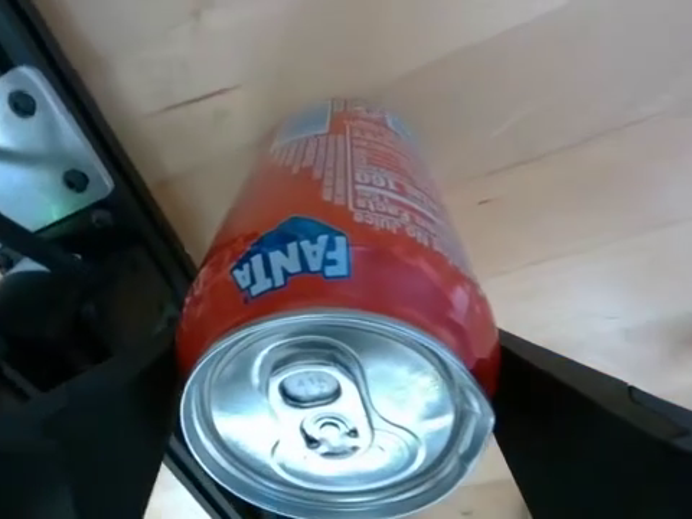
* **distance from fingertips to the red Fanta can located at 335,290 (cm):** 3.5
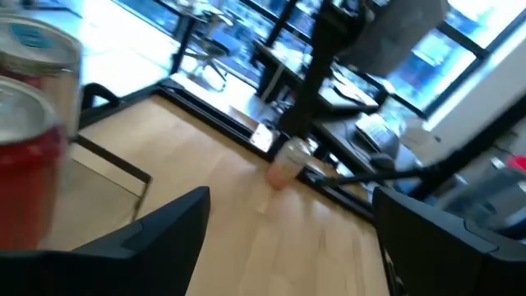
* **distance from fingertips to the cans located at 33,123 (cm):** 13.1
